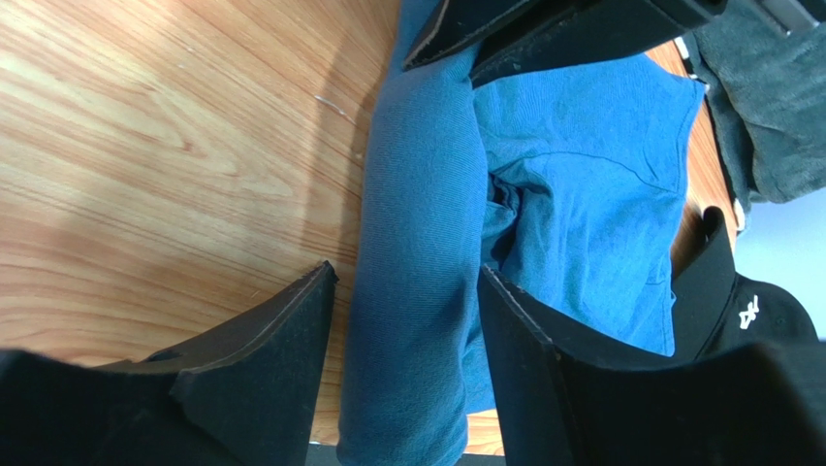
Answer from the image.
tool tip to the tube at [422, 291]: 0.014 meters.
